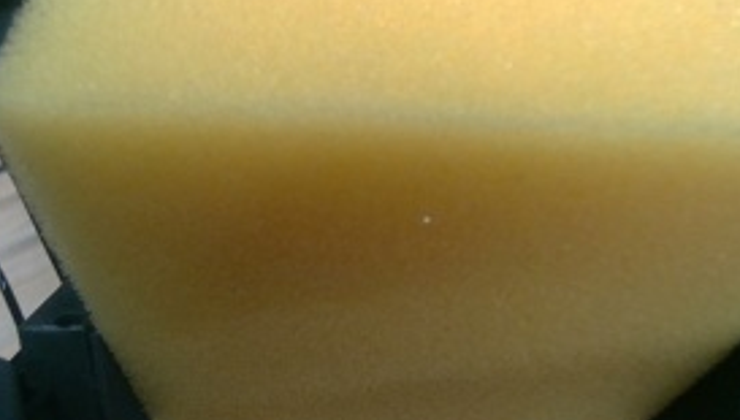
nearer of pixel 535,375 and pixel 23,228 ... pixel 535,375
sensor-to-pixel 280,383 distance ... 6 centimeters
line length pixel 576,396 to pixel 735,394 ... 2 centimeters
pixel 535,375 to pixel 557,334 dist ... 1 centimeter
